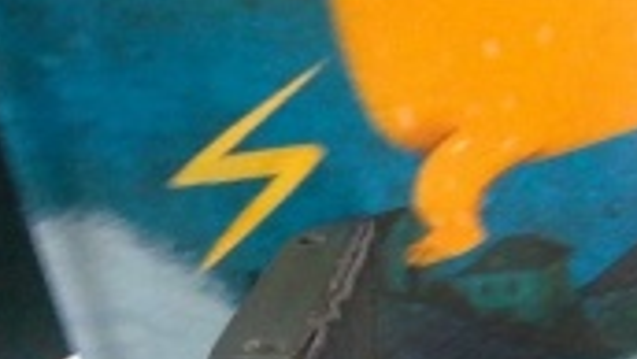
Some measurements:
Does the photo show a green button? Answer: No.
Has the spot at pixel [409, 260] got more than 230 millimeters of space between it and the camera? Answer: No.
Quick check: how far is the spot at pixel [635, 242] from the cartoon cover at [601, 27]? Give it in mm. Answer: It's about 35 millimeters.
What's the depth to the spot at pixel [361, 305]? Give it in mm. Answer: Its depth is about 85 millimeters.
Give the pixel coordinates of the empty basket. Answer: I'd need a view that shows the empty basket, and this one doesn't.
